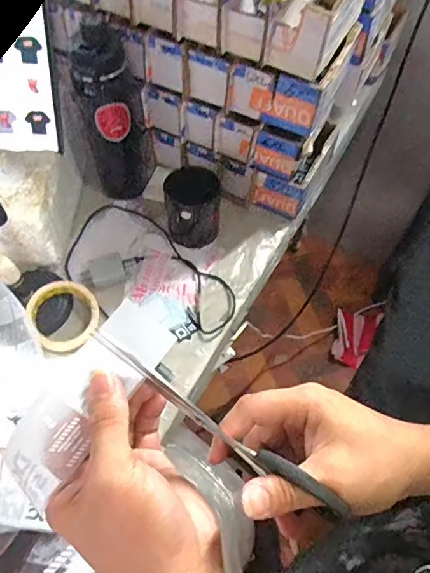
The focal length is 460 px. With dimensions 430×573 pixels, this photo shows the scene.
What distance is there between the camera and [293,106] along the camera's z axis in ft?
1.907

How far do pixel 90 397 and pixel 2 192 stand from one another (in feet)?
1.531

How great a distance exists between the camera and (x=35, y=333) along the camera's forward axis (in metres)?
0.614

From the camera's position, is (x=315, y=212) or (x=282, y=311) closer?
(x=315, y=212)

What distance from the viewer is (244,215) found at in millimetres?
754

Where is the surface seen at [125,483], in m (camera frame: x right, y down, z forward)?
(-0.044, 0.096, 0.224)

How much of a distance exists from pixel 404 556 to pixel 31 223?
21.53 inches

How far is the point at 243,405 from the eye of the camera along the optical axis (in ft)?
0.977

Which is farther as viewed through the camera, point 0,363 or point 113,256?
point 113,256

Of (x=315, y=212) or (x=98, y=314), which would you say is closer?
(x=98, y=314)

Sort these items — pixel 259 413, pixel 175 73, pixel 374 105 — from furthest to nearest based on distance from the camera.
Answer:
pixel 374 105 → pixel 175 73 → pixel 259 413

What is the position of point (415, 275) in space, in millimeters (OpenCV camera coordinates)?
(241, -13, 553)

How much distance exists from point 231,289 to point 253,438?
386 mm

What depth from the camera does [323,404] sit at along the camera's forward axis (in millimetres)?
289

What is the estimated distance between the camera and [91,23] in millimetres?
545

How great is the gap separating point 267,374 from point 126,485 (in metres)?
1.244

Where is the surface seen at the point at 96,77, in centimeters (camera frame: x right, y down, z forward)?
(-14.8, -26.0, 57.2)

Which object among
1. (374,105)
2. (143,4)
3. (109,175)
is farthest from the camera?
(374,105)

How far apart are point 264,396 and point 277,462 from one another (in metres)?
0.049

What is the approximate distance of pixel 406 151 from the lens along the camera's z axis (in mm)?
1077

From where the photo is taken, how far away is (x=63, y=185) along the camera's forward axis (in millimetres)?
680

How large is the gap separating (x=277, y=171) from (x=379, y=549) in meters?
0.498

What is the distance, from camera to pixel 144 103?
69.4 cm
